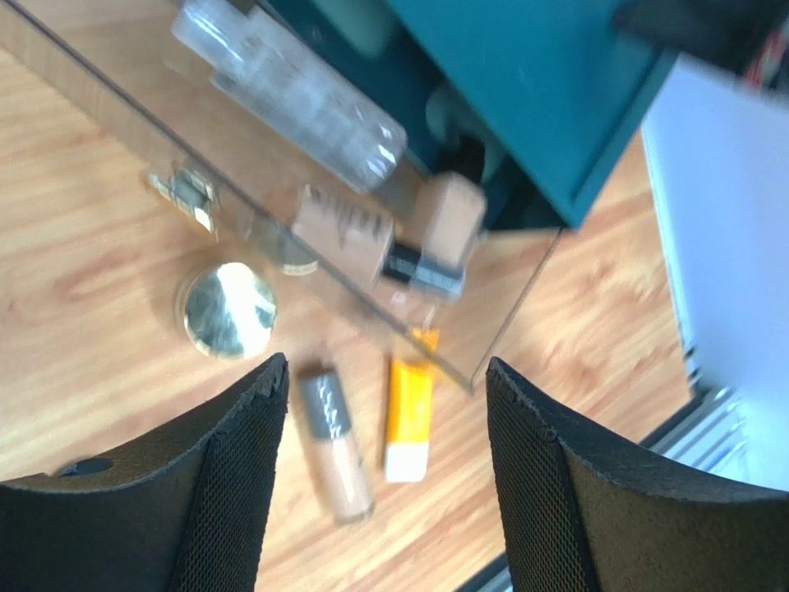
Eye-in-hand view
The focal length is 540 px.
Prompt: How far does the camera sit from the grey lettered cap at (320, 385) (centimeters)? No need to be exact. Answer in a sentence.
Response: Looking through the camera, the grey lettered cap at (320, 385) is about 37 centimeters away.

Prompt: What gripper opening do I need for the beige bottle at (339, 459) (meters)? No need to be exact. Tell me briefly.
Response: For the beige bottle at (339, 459), the width is 0.03 meters.

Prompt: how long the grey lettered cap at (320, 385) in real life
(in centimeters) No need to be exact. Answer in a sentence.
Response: The maximum extent of the grey lettered cap at (320, 385) is roughly 5 centimeters.

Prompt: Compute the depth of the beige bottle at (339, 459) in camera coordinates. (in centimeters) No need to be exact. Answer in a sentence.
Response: Measured from the camera, the beige bottle at (339, 459) is 38 centimeters away.

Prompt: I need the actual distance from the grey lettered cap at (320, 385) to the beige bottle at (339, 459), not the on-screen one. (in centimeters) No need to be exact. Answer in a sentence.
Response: Measured in 3D, the distance from the grey lettered cap at (320, 385) to the beige bottle at (339, 459) is 6 centimeters.

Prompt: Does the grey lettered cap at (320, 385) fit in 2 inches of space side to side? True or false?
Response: True.

